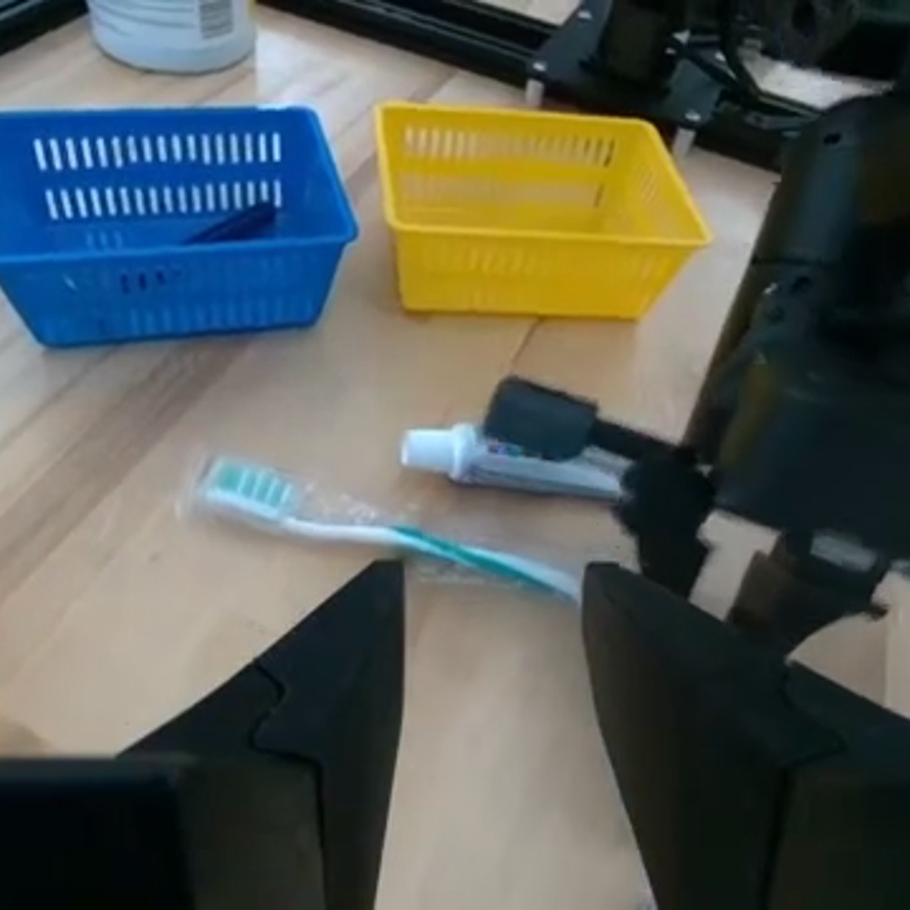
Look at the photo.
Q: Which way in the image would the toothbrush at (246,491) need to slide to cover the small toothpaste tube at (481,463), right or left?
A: right
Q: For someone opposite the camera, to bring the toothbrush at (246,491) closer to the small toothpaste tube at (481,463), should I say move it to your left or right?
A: left
